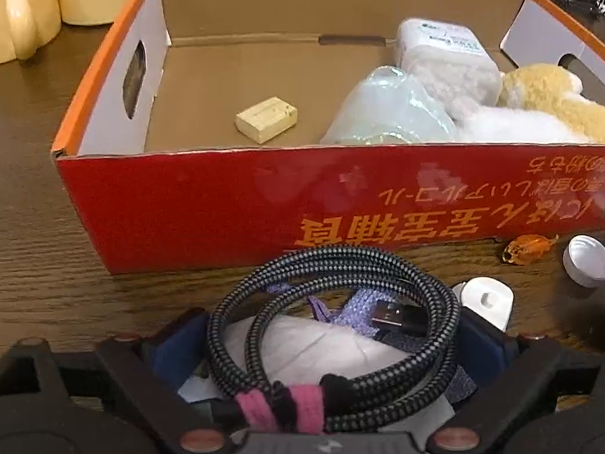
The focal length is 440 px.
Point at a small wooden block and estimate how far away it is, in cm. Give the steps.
Location: (267, 119)
Opposite edges: (240, 133), (294, 106)
Apparent size = √((294 − 240)² + (133 − 106)²) = 60 px
Physical size ≈ 3.6 cm
Depth = focal length × physical size ÷ apparent size = 440 × 3.6 ÷ 60 = 26.4 cm
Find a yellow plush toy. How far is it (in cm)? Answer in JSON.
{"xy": [561, 97], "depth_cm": 22.4}
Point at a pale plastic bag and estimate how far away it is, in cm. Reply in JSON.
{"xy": [393, 109], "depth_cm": 18.9}
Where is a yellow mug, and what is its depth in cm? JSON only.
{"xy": [11, 11], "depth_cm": 25.2}
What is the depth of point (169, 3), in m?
0.294
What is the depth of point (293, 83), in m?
0.298
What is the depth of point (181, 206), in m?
0.149
